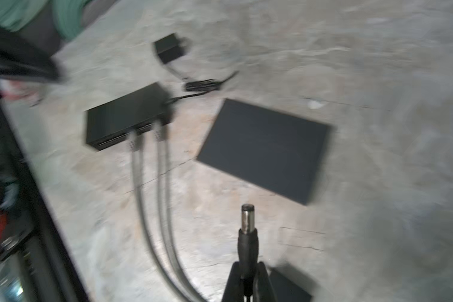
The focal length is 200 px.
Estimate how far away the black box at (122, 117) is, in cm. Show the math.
Real span ≈ 14.4 cm
Edges: (85, 133), (165, 100)
Span in pixels = √((165 - 85)² + (133 - 100)²) = 87 px
Distance from the camera = focal length × real span / span in pixels = 200 × 14.4 / 87 = 33.1 cm
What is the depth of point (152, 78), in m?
0.390
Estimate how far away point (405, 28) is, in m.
0.323
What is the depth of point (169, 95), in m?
0.367
